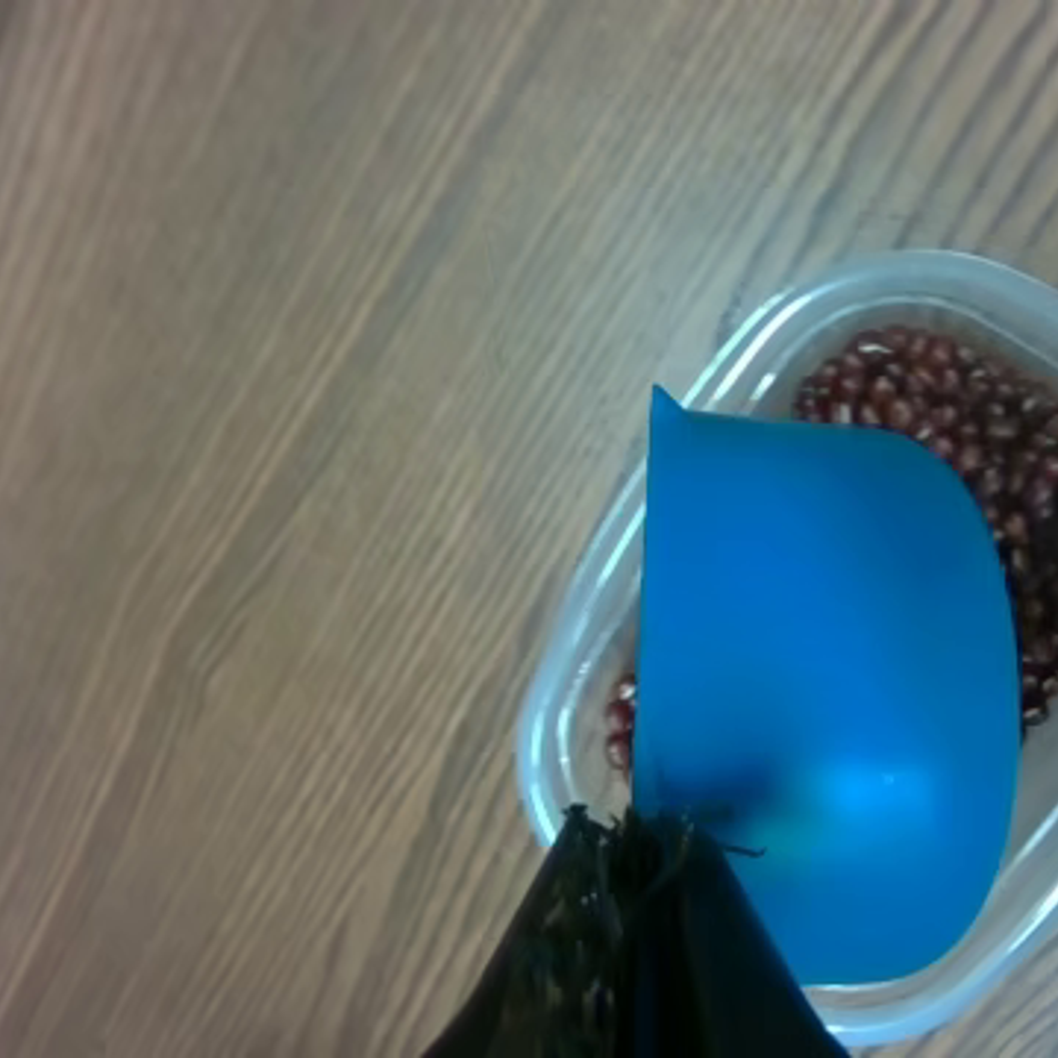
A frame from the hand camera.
Give an estimate of the overall length of the blue scoop. (in cm)

6.9cm

